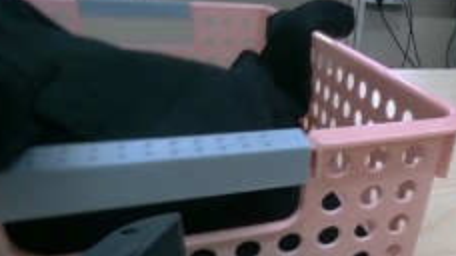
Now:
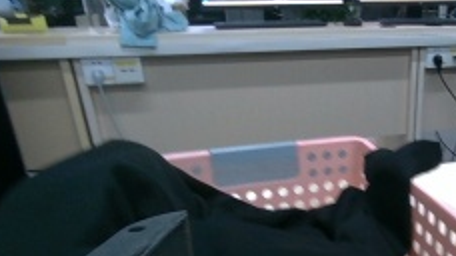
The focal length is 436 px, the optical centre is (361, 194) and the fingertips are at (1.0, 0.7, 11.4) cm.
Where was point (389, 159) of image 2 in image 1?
[291, 14]
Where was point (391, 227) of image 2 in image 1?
[289, 90]
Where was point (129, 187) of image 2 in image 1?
out of view
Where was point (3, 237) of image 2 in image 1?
out of view
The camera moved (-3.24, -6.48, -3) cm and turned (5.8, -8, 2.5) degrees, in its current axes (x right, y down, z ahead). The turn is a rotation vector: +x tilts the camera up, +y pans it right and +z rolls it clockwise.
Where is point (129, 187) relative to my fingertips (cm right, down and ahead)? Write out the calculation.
Same point in image 1: out of view, so can't triangulate
Estimated depth ≈ 24.3 cm
Right of the camera = (x − centre x) × depth ÷ focal length = (129 − 361) × 24.3 ÷ 436 = -12.9 cm
Down from the camera = (y − centre y) × depth ÷ focal length = (187 − 194) × 24.3 ÷ 436 = -0.4 cm
From the fingertips = (right, down, depth) − fingertips = (-12.9, -0.4, 24.3) − (1.0, 0.7, 11.4) = (-13.9, -1.1, 12.9) cm
Between the fingers? no
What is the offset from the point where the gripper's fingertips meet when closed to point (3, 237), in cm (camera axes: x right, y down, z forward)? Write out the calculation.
Same point in image 1: out of view, so can't triangulate
Estimated depth ≈ 20.0 cm
Right of the camera ≈ -16.7 cm
Down from the camera ≈ 2.0 cm
From the fingertips = (right, down, depth) − fingertips = (-16.7, 2.0, 20.0) − (1.0, 0.7, 11.4) = (-17.7, 1.3, 8.6) cm
Between the fingers? no
